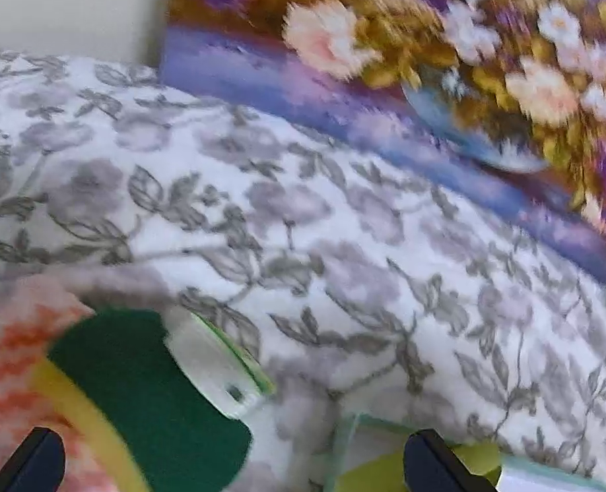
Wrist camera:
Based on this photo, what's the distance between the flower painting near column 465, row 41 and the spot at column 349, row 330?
Just about 0.271 meters.
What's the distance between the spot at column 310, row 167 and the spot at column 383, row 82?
Looks like 0.110 meters.
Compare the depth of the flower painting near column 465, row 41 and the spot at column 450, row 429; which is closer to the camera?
Should be the spot at column 450, row 429.
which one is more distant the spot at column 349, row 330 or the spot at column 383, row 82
The spot at column 383, row 82 sits farther back.
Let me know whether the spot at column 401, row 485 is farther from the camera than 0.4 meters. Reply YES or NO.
NO
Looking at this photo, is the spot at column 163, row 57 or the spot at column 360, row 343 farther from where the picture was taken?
The spot at column 163, row 57 is deeper.
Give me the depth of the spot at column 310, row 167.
Close to 0.357 meters.
